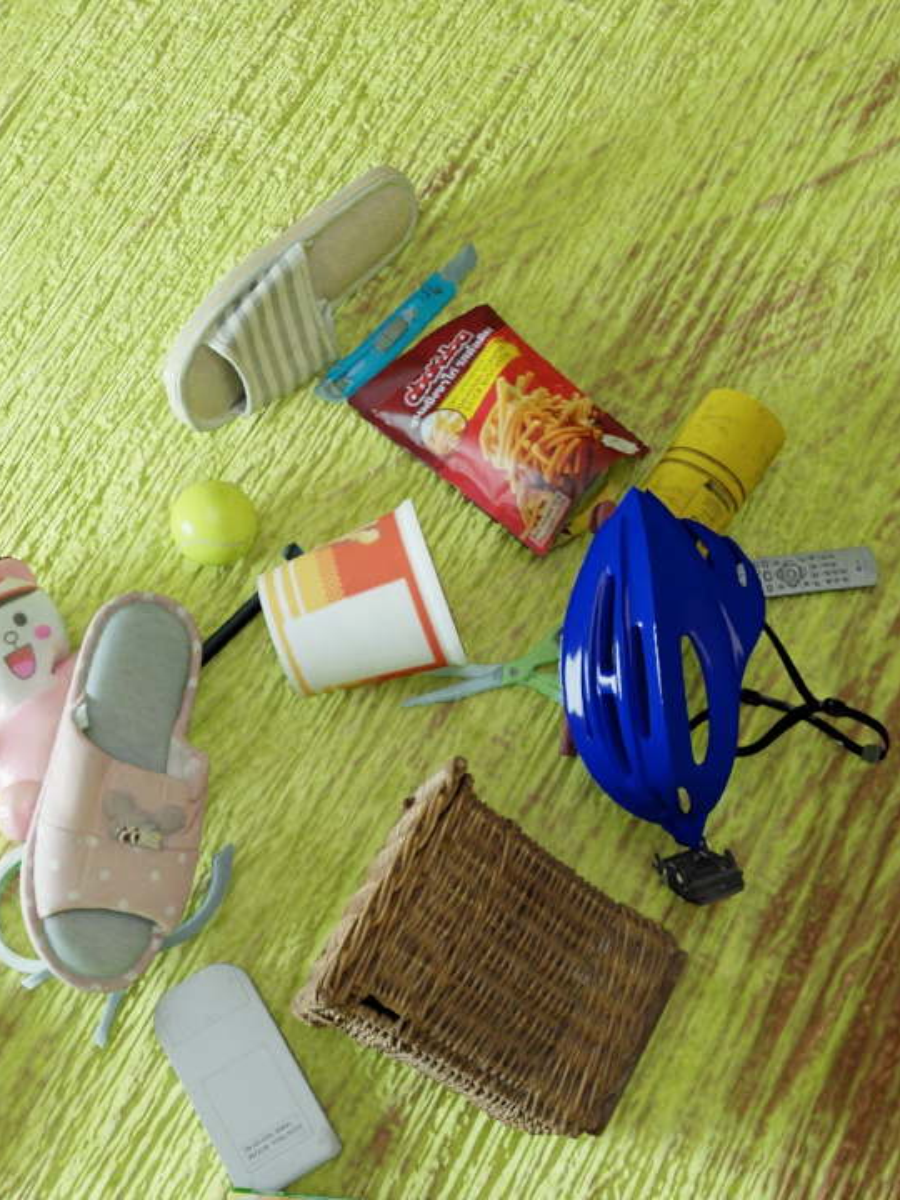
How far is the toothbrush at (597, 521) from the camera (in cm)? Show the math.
Edges: (603, 499), (564, 758)
True span across the view ≈ 18.9 cm
Span in the image = √((603 - 564)² + (758 - 499)²) = 262 px
Focal length ≈ 1530 px
Distance from the camera = focal length · true span / span in the image = 1530 · 18.9 / 262 = 110.4 cm
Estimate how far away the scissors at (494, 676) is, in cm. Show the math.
Edges: (403, 701), (560, 698)
True span across the view ≈ 11.6 cm
Span in the image = √((560 - 403)² + (701 - 698)²) = 157 px
Distance from the camera = focal length · true span / span in the image = 1530 · 11.6 / 157 = 113.0 cm
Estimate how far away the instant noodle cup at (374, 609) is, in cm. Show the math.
Edges: (271, 640), (440, 580)
True span across the view ≈ 12.8 cm
Span in the image = √((440 - 271)² + (640 - 580)²) = 179 px
Distance from the camera = focal length · true span / span in the image = 1530 · 12.8 / 179 = 109.4 cm
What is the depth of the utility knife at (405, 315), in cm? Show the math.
Edges: (323, 399), (477, 257)
True span across the view ≈ 16.8 cm
Span in the image = √((477 - 323)² + (399 - 257)²) = 209 px
Distance from the camera = focal length · true span / span in the image = 1530 · 16.8 / 209 = 123.0 cm
